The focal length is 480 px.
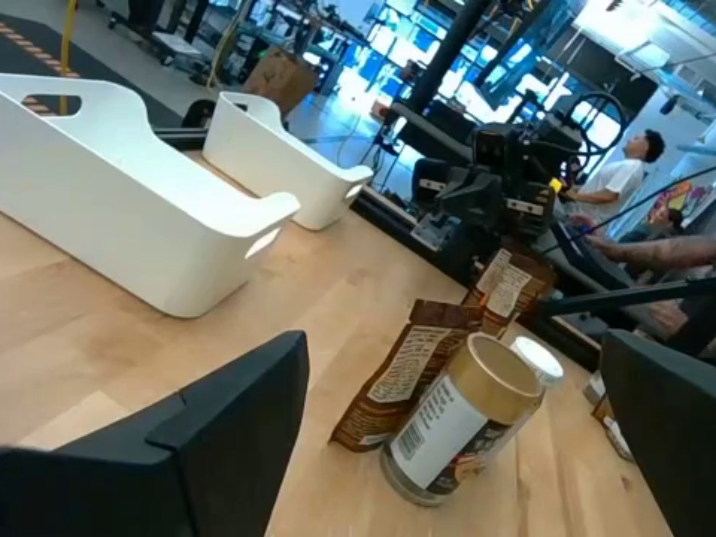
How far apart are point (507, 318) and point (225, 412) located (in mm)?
565

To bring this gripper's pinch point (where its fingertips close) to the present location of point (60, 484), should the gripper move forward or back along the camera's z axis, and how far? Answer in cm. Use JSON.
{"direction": "back", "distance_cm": 6.3}

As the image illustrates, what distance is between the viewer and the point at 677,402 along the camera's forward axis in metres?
0.073

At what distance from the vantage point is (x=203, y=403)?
0.073 meters

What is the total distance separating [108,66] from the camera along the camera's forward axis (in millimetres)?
3183

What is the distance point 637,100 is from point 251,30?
3.232 meters

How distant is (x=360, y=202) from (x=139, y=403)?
1.674ft

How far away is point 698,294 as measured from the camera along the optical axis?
0.679 meters

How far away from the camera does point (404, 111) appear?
1087mm

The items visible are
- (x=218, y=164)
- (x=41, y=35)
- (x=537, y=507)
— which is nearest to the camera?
(x=537, y=507)

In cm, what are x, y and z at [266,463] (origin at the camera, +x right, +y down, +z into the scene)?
(-1.6, 3.4, 8.6)

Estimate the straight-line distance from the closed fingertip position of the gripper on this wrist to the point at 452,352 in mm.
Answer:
226

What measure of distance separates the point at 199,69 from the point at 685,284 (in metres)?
3.965

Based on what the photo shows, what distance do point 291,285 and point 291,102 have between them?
2.598m

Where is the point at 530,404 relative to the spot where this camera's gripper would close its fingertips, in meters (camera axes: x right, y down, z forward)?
(0.082, 0.062, 0.171)

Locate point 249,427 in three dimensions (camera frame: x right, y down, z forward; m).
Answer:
(-0.017, 0.026, 0.079)

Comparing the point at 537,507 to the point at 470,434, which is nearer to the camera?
the point at 470,434

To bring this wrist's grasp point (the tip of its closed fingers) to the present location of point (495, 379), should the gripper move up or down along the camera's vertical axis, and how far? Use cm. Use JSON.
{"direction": "down", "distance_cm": 4.6}

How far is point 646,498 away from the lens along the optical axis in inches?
18.25

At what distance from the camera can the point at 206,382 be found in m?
0.081

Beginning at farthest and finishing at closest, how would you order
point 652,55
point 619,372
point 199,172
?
point 652,55 → point 199,172 → point 619,372

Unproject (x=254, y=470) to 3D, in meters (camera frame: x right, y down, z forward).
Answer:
(-0.017, 0.033, 0.081)

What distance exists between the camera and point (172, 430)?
0.065m

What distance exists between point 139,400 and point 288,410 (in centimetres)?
21.7

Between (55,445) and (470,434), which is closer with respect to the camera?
(55,445)

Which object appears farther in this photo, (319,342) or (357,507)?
(319,342)

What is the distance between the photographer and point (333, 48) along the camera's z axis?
3.827 metres
